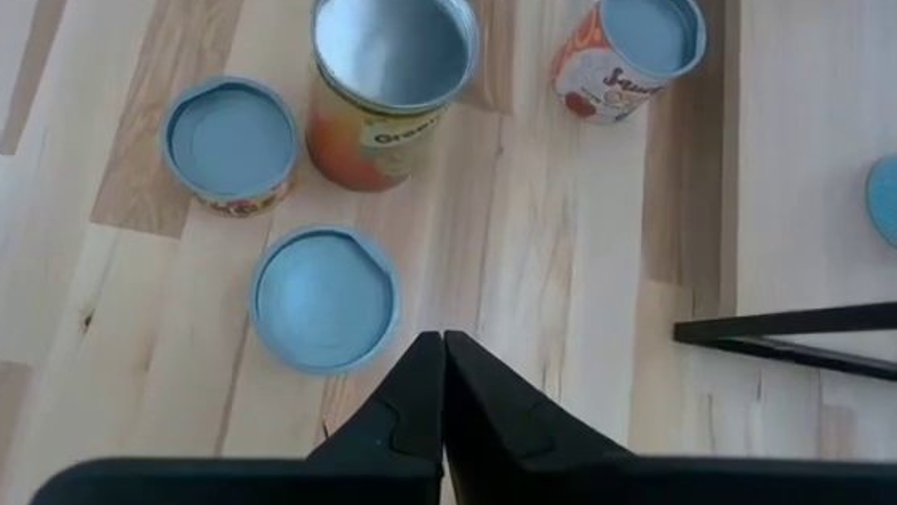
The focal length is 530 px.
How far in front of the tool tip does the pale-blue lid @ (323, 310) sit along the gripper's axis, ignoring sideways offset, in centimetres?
Approximately 11.3 cm.

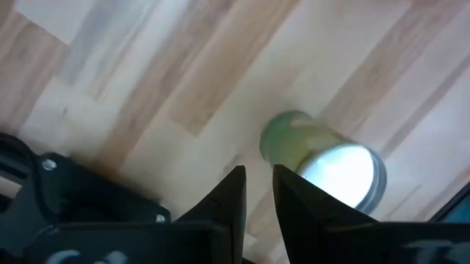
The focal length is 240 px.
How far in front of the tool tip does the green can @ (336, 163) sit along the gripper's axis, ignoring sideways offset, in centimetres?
Approximately 4.5 cm.

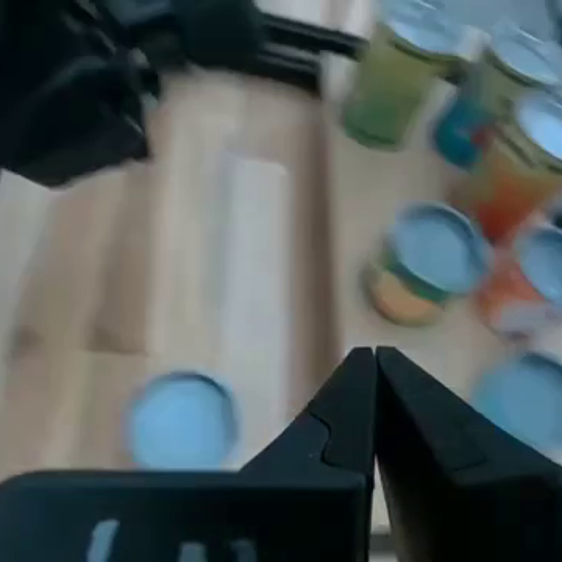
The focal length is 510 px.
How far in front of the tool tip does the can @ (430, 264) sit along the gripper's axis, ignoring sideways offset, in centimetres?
Approximately 20.3 cm.

